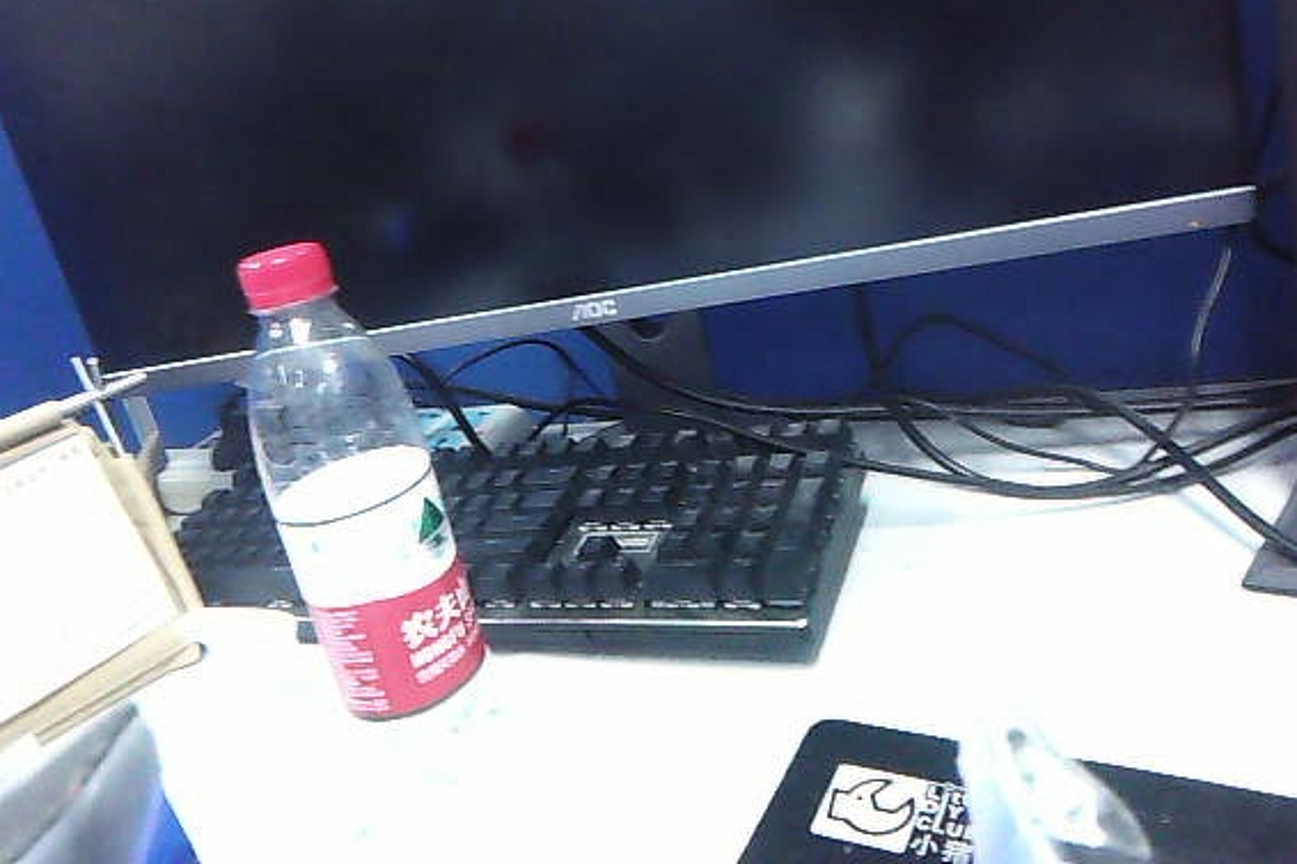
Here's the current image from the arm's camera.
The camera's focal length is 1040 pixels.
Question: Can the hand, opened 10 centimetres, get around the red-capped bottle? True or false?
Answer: True.

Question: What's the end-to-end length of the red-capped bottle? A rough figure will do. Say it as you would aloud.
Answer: Nineteen centimetres.

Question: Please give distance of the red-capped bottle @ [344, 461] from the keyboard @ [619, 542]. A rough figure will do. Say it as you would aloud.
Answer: Sixteen centimetres.

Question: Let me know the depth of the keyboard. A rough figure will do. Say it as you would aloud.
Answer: Fifty-one centimetres.

